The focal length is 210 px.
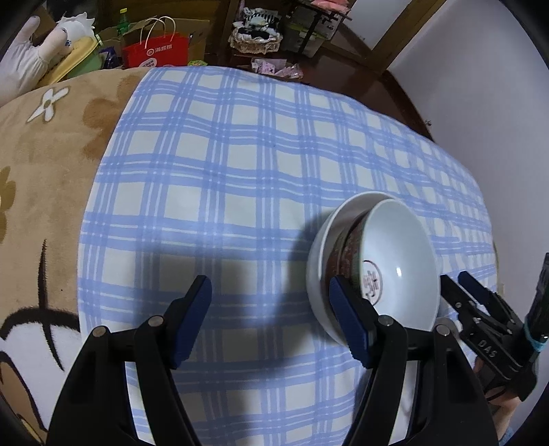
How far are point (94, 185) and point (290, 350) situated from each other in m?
0.227

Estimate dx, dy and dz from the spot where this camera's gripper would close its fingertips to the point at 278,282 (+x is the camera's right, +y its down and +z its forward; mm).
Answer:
(5, 14, 40)

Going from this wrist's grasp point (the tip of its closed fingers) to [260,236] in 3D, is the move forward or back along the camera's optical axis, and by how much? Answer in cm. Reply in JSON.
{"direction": "forward", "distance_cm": 4.8}

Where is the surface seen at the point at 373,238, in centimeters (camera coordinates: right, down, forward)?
(8.6, 1.3, 16.5)

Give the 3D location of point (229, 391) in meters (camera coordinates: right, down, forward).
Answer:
(-0.034, 0.137, 0.130)

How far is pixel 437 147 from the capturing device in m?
0.345

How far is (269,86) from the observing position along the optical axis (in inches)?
9.30

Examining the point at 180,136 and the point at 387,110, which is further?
the point at 387,110

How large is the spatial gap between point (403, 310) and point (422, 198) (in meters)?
0.195

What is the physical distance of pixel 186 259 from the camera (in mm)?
153

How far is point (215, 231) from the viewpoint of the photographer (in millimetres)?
167

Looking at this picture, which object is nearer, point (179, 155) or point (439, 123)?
point (179, 155)

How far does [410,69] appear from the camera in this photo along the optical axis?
1.205 meters

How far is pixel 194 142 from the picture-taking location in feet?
0.597

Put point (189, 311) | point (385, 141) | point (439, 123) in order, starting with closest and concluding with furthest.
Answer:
point (189, 311) < point (385, 141) < point (439, 123)

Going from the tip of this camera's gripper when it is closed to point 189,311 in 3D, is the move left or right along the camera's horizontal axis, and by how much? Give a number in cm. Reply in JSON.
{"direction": "left", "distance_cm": 3.4}

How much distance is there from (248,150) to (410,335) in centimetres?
19.8

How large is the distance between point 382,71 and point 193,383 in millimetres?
2402

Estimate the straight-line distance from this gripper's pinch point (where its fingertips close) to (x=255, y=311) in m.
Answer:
0.047

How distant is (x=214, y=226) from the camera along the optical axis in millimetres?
168

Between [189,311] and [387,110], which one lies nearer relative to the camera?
[189,311]

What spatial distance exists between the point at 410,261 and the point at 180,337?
190mm

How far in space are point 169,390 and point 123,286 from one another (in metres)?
0.123

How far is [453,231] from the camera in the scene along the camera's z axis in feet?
0.872

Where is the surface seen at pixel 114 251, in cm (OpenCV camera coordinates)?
(-12.5, 2.3, 13.3)

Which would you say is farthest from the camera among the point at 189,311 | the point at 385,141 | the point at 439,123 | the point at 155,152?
the point at 439,123

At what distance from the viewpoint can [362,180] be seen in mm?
232
